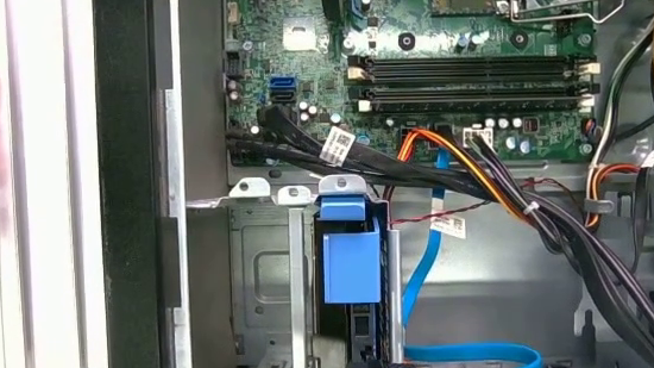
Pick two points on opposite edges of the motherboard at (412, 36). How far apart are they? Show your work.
Physical size: about 24.4 cm
Endpoints: (226, 36), (593, 36)
Size in the image = 593 - 226 = 367 px
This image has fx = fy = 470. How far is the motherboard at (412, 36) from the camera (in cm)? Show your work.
Distance from the camera = focal length * physical size / size in the image = 470 * 24.4 / 367 = 31.2 cm
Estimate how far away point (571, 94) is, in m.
0.301
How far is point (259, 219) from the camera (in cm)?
33.1
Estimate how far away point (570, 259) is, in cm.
25.0
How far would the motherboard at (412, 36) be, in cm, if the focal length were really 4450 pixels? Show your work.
Distance from the camera = focal length * physical size / size in the image = 4450 * 24.4 / 367 = 295.9 cm
